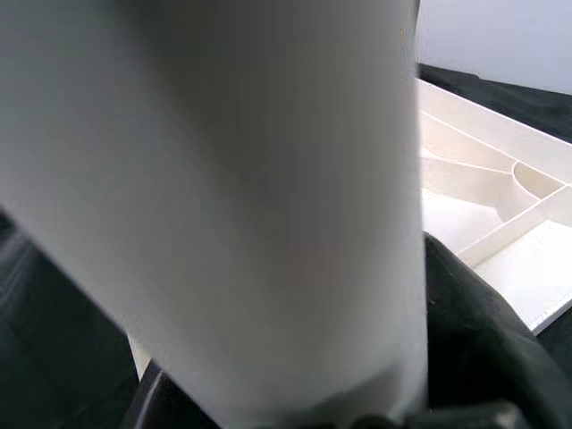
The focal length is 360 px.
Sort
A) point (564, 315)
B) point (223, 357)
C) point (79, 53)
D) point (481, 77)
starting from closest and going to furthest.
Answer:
point (79, 53)
point (223, 357)
point (564, 315)
point (481, 77)

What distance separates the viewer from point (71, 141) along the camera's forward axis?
0.05 metres

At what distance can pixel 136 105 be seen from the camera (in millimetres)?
44

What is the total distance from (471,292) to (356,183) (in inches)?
1.32

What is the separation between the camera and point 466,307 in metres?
0.07

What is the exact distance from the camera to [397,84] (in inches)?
1.97

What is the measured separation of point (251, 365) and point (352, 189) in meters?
0.04

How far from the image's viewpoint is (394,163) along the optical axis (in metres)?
0.05

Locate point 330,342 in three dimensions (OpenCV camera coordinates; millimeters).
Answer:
(8, 23, 63)

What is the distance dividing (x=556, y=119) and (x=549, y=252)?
15.8 centimetres

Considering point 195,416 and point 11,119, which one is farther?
point 195,416

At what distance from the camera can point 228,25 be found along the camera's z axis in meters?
0.04

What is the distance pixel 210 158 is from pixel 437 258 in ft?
0.16

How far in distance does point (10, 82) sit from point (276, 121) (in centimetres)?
3.2

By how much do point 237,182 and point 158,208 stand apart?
1.2 cm

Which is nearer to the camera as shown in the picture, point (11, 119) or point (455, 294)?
point (11, 119)

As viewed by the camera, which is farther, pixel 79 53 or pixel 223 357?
pixel 223 357

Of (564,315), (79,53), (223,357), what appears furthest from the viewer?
(564,315)

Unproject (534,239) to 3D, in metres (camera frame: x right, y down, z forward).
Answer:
(0.183, 0.022, 0.265)

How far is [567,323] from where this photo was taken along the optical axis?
229 millimetres

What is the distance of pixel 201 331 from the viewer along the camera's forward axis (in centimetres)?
6.1

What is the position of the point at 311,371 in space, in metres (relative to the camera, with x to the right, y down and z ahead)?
(0.005, 0.029, 0.065)

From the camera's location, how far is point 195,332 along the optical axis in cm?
6.2
